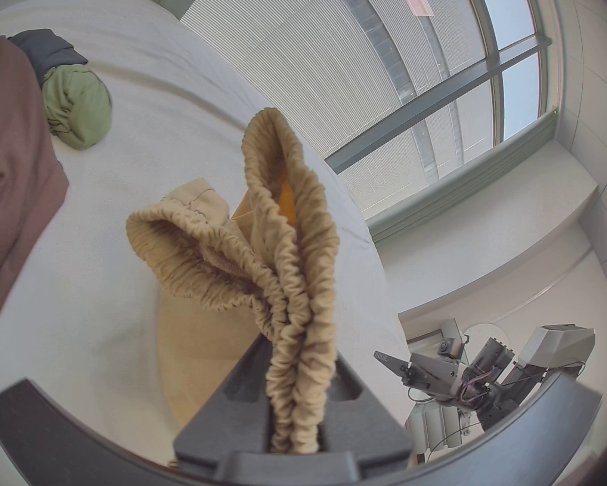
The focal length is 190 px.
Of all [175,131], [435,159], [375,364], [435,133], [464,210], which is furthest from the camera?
[464,210]

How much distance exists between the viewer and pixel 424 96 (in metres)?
1.022

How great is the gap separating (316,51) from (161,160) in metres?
1.126

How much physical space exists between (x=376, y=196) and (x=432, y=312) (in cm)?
164.1

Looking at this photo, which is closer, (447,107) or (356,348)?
(356,348)

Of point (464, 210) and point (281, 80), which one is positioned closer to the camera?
point (281, 80)

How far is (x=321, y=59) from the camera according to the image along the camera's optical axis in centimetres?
81.5

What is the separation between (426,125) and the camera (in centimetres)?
115.3

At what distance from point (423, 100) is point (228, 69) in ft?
4.185

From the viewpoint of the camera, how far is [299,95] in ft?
3.206

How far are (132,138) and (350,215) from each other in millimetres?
1010

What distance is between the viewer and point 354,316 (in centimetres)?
51.3

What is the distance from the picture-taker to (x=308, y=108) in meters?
1.059

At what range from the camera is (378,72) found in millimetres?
906

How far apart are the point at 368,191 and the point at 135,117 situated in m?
1.667

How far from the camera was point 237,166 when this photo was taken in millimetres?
366

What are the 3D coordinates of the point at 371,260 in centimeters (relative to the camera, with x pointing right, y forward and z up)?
(36.4, 100.9, -9.7)

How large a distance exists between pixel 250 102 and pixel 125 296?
753mm

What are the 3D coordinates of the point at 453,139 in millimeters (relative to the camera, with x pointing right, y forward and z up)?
(1284, 1261, 832)

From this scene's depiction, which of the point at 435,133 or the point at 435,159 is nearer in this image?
the point at 435,133

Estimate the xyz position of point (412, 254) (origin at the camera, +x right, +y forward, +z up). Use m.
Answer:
(1.110, 1.836, -0.128)

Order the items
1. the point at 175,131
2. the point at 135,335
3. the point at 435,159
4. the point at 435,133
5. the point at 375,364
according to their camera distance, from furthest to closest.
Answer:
1. the point at 435,159
2. the point at 435,133
3. the point at 375,364
4. the point at 175,131
5. the point at 135,335

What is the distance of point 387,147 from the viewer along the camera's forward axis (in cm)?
128.4
